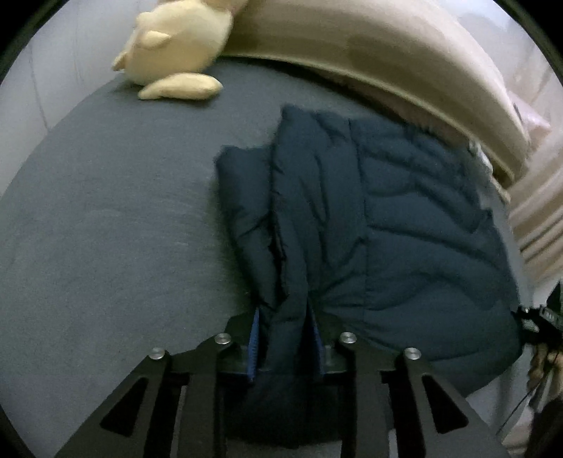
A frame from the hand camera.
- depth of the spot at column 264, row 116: 22 centimeters.
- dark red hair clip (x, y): Not in frame.
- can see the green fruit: No.
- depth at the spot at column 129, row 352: 10 centimeters.
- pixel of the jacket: column 403, row 224
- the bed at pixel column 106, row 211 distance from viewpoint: 13 centimeters.
